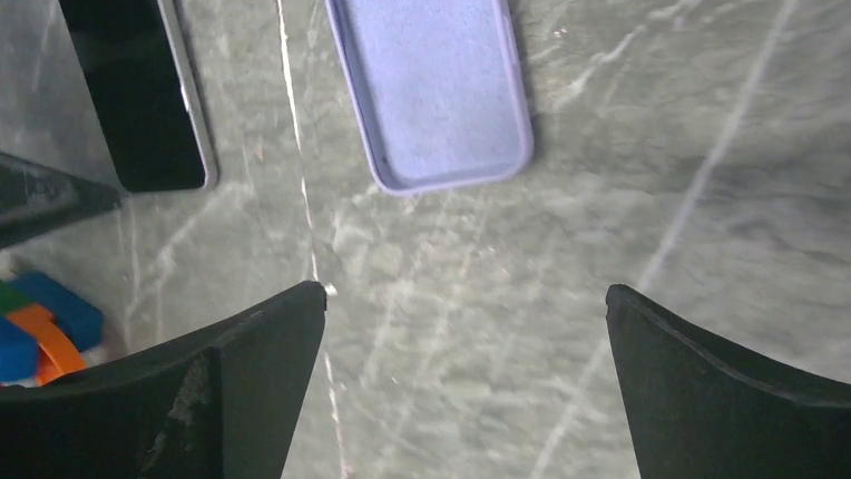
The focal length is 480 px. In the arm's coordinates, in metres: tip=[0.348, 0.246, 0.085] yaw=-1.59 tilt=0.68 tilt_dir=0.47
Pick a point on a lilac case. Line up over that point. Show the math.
Lilac case: pixel (421, 23)
Where the gripper would land: (528, 231)
Error right in the image ≈ -0.049 m
Error up in the image ≈ 0.088 m
Image right, in the arm's axes = (cos(yaw), sin(yaw)) = (cos(-1.59), sin(-1.59)) = (-0.019, -1.000)
Image up, in the arm's axes = (-sin(yaw), cos(yaw)) = (1.000, -0.019)
Move = error right * image right + error up * image up = -0.049 * (-0.019, -1.000) + 0.088 * (1.000, -0.019) = (0.089, 0.047) m
Goal = tip + move = (0.348, 0.246) + (0.089, 0.047) = (0.437, 0.293) m
Distance to move = sqrt(0.089^2 + 0.047^2) = 0.101 m
Already lined up (within 0.02 m)? 0.101 >= 0.02, so no
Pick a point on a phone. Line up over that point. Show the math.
Phone: pixel (116, 0)
Where the gripper would land: (528, 231)
Error right in the image ≈ -0.219 m
Error up in the image ≈ 0.107 m
Image right, in the arm's axes = (cos(yaw), sin(yaw)) = (cos(-1.59), sin(-1.59)) = (-0.019, -1.000)
Image up, in the arm's axes = (-sin(yaw), cos(yaw)) = (1.000, -0.019)
Move = error right * image right + error up * image up = -0.219 * (-0.019, -1.000) + 0.107 * (1.000, -0.019) = (0.111, 0.217) m
Goal = tip + move = (0.348, 0.246) + (0.111, 0.217) = (0.459, 0.463) m
Distance to move = sqrt(0.111^2 + 0.217^2) = 0.244 m
Already lined up (within 0.02 m)? 0.244 >= 0.02, so no
